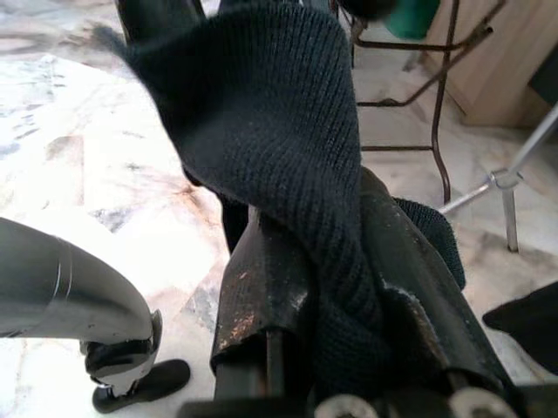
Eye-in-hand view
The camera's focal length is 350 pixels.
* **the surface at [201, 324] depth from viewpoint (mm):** 821
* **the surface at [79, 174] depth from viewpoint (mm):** 1070
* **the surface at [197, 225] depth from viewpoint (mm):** 997
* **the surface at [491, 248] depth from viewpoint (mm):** 1056
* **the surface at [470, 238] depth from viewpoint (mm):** 1074
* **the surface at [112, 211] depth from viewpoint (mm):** 999
